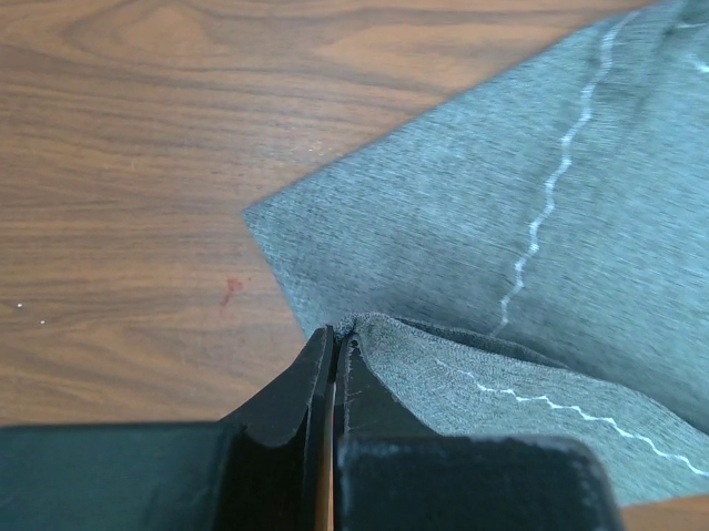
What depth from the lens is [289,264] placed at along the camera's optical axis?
24.0cm

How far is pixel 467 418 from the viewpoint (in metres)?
0.242

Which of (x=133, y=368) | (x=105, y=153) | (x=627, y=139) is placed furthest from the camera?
(x=133, y=368)

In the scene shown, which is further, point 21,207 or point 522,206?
point 21,207

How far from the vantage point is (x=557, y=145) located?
0.700 feet

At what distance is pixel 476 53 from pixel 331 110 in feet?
0.252

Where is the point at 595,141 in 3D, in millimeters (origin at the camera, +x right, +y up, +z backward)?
(119, 62, -211)

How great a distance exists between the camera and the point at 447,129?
21.7 centimetres

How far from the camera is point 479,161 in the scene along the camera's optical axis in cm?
21.9

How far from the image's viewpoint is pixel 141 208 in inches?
9.68

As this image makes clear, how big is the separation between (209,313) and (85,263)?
79 mm

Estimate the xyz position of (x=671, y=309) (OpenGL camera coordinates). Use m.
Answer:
(0.169, -0.024, -0.224)

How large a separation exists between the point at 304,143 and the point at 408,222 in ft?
0.226

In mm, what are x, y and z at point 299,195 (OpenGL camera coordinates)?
(-30, 38, -234)

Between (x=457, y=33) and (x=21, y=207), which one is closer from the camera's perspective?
(x=457, y=33)

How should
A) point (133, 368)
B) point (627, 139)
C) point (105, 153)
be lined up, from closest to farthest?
1. point (627, 139)
2. point (105, 153)
3. point (133, 368)

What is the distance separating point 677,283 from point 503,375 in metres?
0.103

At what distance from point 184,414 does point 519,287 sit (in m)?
0.217

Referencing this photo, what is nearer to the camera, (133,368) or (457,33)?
(457,33)

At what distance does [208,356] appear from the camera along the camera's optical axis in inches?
10.32

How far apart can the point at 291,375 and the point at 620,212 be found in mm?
197

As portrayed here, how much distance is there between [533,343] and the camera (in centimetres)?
23.6

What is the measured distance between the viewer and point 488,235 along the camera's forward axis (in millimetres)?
226
